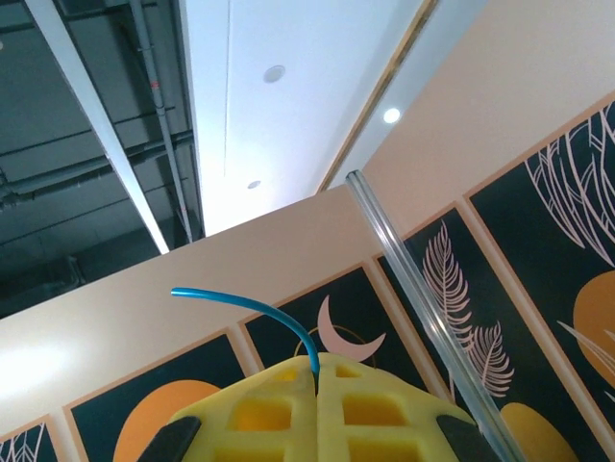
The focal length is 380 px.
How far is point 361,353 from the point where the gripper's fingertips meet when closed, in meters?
0.800

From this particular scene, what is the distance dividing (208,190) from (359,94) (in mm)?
1466

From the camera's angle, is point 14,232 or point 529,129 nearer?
point 529,129

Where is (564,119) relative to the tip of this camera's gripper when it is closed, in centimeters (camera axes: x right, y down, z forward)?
(33.0, -18.3, 39.1)

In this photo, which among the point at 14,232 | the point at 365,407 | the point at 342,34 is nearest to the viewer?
the point at 365,407

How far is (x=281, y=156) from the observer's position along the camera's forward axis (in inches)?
130.55

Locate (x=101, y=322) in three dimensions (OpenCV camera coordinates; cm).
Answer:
(-40.5, 17.3, 74.1)

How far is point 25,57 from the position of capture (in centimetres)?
226.1

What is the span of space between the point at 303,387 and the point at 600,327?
648mm

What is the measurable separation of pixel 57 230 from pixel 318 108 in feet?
10.502

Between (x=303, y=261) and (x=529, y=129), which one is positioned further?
(x=303, y=261)

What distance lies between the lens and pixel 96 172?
8.289 ft

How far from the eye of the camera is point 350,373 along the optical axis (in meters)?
0.080

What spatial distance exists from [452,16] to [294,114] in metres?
1.282

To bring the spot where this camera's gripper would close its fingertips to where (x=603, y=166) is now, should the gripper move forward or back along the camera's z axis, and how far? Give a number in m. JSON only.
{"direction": "forward", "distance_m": 0.371}

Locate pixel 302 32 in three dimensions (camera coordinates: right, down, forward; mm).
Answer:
(-27, -1089, 2030)

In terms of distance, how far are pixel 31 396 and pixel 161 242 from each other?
9.593 ft

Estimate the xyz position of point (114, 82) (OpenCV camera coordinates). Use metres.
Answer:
(-1.427, -1.130, 2.790)

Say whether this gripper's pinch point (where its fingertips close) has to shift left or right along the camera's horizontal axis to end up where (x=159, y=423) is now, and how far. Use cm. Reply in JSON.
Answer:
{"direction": "left", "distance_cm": 28.4}

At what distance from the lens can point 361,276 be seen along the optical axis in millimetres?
905

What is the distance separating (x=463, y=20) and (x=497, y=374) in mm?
2817

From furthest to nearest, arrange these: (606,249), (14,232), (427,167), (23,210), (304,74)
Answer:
(14,232) → (23,210) → (304,74) → (427,167) → (606,249)

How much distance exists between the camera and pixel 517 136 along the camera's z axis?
55.0 centimetres

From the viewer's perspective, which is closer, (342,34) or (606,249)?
(606,249)

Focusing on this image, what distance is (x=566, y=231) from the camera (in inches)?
21.21

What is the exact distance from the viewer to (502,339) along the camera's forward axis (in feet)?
2.430

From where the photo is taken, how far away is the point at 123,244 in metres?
4.918
